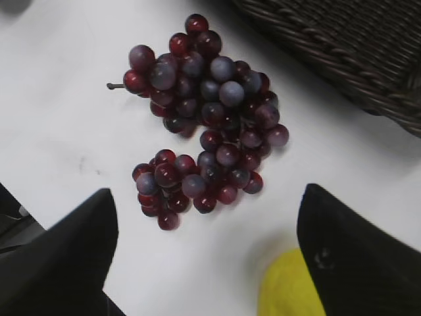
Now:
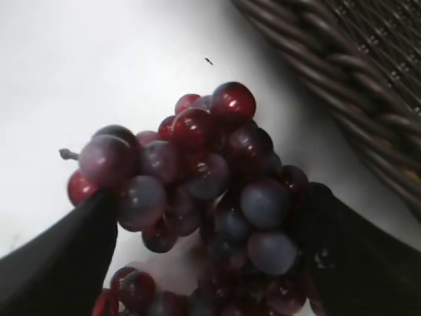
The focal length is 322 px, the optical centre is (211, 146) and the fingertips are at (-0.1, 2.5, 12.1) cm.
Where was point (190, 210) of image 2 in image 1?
[188, 90]
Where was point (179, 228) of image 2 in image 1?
[185, 110]
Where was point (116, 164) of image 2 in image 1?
[147, 55]
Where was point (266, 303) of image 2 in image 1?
[242, 148]
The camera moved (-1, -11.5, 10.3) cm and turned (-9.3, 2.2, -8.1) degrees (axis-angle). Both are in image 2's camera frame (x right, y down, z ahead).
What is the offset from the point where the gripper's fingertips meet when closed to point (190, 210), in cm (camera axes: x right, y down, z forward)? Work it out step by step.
Match in image 1: (188, 90)
Lens distortion: small
Corrected for the turn = (188, 90) rotated by (9.3, -2.2, 8.1) degrees = (187, 30)
Shift in y = 30 - 210 = -180 px
Pixels from centre = 30 - 146 = -116 px
Depth = (focal length × move down - pixels from centre × move ahead) / shift = (322 × (-11.5) - (-116) × 10.3) / (-180) = (-3703 - (-1194.8)) / (-180) = -2508.2 / (-180) = 13.9 cm
Right of the camera = (x - centre x) × depth / focal length = (190 - 211) × 13.9 / 322 = -0.9 cm
Down from the camera = (y - centre y) × depth / focal length = (210 - 146) × 13.9 / 322 = 2.8 cm
Offset = (right, down, depth) - fingertips = (-0.9, 2.8, 13.9) - (-0.1, 2.5, 12.1) = (-0.8, 0.3, 1.8) cm
If I closed now, would that point be between the fingertips? no
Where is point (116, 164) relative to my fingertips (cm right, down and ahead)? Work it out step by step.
Match in image 1: (147, 55)
Lens distortion: small
Corrected for the turn = (147, 55) rotated by (9.3, -2.2, 8.1) degrees = (148, -15)
Shift in y = -15 - 164 = -179 px
Pixels from centre = -15 - 146 = -161 px
Depth = (focal length × move down - pixels from centre × move ahead) / shift = (322 × (-11.5) - (-161) × 10.3) / (-179) = (-3703 - (-1658.3)) / (-179) = -2044.7 / (-179) = 11.4 cm
Right of the camera = (x - centre x) × depth / focal length = (116 - 211) × 11.4 / 322 = -3.4 cm
Down from the camera = (y - centre y) × depth / focal length = (164 - 146) × 11.4 / 322 = 0.6 cm
Offset = (right, down, depth) - fingertips = (-3.4, 0.6, 11.4) - (-0.1, 2.5, 12.1) = (-3.3, -1.9, -0.7) cm
If I closed now, would that point be between the fingertips? no
